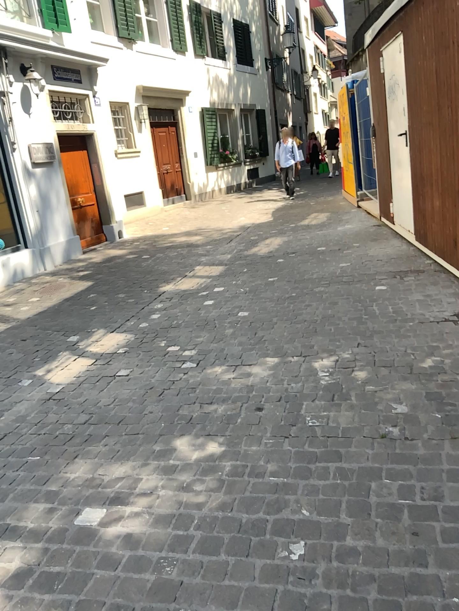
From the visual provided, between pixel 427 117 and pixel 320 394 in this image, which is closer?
pixel 320 394

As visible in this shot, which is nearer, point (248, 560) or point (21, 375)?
point (248, 560)

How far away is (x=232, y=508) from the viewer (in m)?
2.01

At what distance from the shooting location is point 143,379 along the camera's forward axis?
338 cm

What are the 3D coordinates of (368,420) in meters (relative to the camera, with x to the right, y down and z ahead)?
(0.66, 0.56, 2.46)

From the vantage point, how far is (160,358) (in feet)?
12.2

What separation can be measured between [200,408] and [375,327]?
146 cm

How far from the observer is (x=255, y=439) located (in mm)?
2465

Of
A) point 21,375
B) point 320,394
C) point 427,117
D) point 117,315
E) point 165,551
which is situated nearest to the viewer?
point 165,551

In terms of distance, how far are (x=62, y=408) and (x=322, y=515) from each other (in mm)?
1863

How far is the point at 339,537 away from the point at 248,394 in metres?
1.23

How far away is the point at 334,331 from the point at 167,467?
1.75 metres

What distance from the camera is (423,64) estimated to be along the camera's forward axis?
4.20 metres

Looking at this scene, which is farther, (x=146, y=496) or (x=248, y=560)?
(x=146, y=496)

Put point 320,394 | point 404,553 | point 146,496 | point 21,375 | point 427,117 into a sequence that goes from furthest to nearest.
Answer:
point 427,117 > point 21,375 > point 320,394 > point 146,496 > point 404,553

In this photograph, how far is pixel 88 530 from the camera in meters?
2.02

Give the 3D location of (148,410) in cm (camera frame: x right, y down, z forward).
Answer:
(-47, 61, 294)

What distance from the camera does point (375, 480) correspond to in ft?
6.67

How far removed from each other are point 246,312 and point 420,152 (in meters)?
2.13

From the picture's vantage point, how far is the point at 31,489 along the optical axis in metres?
2.36

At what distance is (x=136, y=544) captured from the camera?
1.90m

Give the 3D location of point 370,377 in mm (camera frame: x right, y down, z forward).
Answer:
(789, 414, 2885)

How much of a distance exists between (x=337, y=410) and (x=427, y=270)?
2715 millimetres
